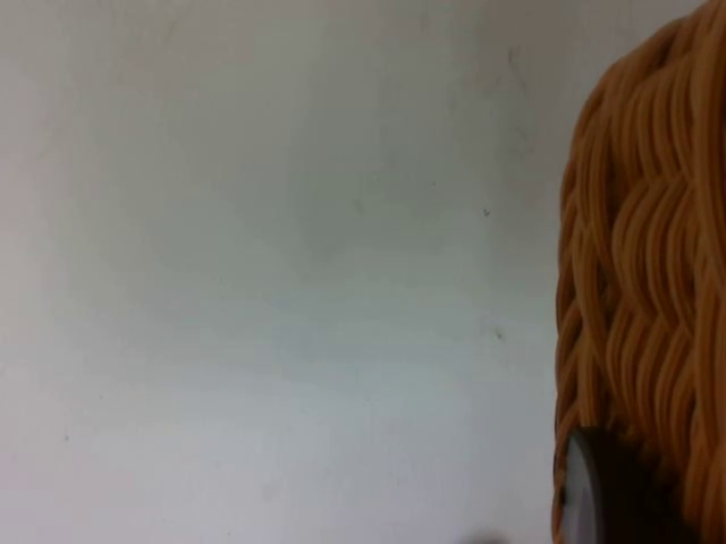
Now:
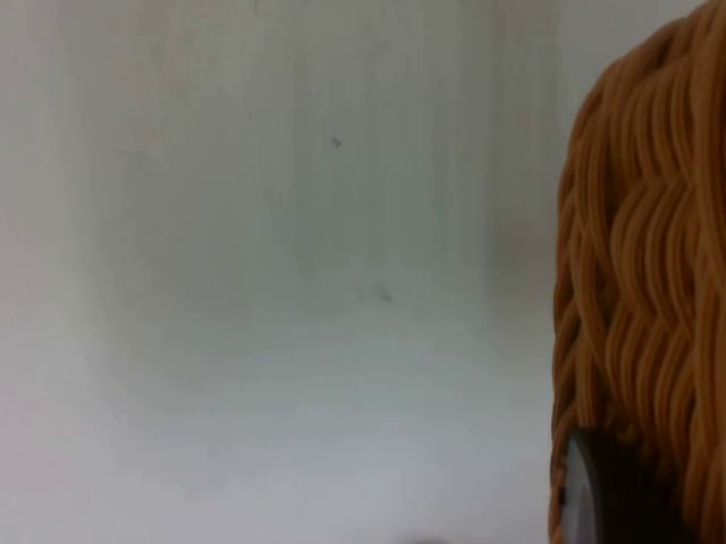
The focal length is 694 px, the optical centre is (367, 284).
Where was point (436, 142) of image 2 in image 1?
[555, 223]
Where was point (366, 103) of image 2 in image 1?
[512, 187]
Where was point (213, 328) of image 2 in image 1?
[381, 335]
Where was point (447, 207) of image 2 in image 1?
[555, 274]
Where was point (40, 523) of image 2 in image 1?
[240, 461]
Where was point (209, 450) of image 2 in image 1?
[361, 429]
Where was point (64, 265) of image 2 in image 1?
[295, 270]
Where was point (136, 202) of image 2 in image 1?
[349, 232]
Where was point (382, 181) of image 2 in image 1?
[513, 246]
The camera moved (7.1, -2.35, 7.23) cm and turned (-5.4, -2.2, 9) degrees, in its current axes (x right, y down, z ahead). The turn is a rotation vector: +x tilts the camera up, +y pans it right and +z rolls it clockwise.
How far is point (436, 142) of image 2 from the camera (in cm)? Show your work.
Match in image 1: (555, 223)
Lens distortion: small
With the camera's turn undone = (555, 223) rotated by (5.4, 2.2, -9) degrees = (569, 124)
Parallax in x = 569 - 436 = 133 px
Pixels from centre = 569 - 367 = 202 px
Depth = (focal length * move right - pixels from centre * move ahead) / parallax = (694 * 7.1 - 202 * 7.23) / 133 = (4927.4 - 1460.46) / 133 = 3466.94 / 133 = 26.1 cm
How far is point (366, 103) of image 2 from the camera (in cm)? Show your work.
Match in image 1: (512, 187)
Lens distortion: small
With the camera's turn undone = (512, 187) rotated by (5.4, 2.2, -9) degrees = (520, 94)
Parallax in x = 520 - 366 = 154 px
Pixels from centre = 520 - 367 = 153 px
Depth = (focal length * move right - pixels from centre * move ahead) / parallax = (694 * 7.1 - 153 * 7.23) / 154 = (4927.4 - 1106.19) / 154 = 3821.21 / 154 = 24.8 cm
